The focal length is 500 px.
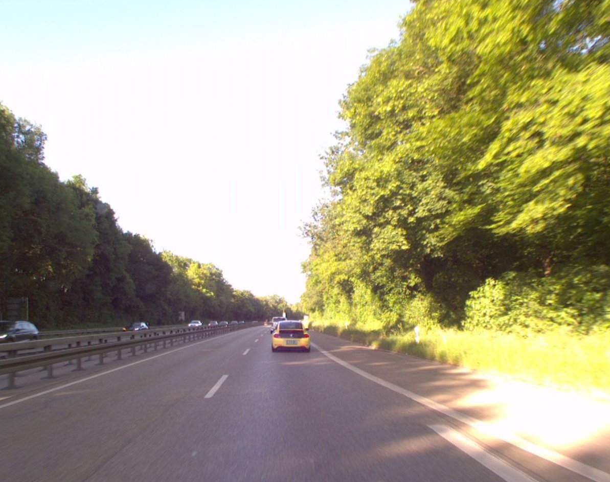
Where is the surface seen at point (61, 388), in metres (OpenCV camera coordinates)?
(-5.41, 3.20, 10.26)

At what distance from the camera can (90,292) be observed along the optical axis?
59.0 metres

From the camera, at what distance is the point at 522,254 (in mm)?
23920

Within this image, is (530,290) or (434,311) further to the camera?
(434,311)

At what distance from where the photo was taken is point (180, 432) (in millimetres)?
6281

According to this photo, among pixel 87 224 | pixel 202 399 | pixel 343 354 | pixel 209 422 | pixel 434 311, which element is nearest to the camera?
pixel 209 422

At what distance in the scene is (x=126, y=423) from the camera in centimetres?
684

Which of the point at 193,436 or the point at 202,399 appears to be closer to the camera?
the point at 193,436

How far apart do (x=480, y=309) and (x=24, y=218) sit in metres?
34.3

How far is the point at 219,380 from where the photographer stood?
11766 millimetres

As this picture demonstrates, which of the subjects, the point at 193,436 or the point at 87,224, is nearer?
the point at 193,436

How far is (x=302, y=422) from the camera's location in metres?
6.97

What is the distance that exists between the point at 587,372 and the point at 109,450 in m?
9.20

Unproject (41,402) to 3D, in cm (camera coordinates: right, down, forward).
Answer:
(-498, 296, 864)

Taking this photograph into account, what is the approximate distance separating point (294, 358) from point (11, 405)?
1160 centimetres

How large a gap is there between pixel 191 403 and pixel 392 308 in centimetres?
3194

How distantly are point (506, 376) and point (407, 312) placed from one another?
20854mm

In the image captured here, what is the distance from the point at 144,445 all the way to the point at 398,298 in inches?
1243

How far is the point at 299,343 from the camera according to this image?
21.4 metres

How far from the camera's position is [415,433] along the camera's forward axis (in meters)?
6.48

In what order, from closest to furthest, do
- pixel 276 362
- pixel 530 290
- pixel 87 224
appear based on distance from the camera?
pixel 276 362
pixel 530 290
pixel 87 224

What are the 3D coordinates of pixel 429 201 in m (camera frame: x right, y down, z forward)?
(4.53, -1.36, 19.30)

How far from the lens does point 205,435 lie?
243 inches
